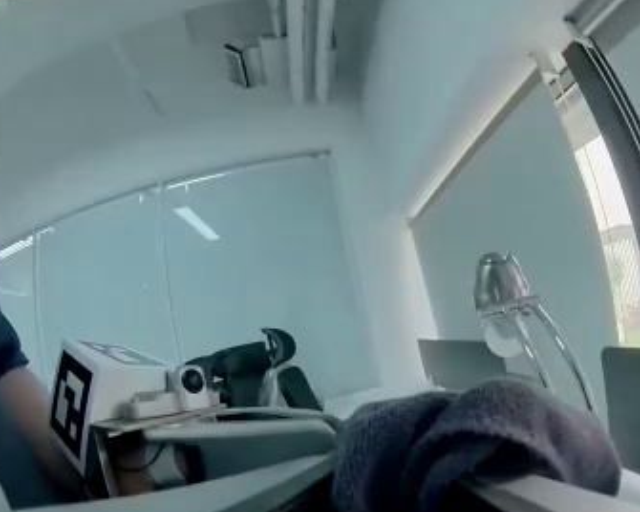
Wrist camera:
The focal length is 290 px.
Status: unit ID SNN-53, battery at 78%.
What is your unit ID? SNN-53
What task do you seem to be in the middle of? Probably handling a cloth
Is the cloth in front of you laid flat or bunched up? The cloth is bunched up.
Give the depth of the spot at (554, 201) relative to the camera. 61.6 cm
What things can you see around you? Grey cloth, silver lamp, marker box, small camera, office chair, window blind
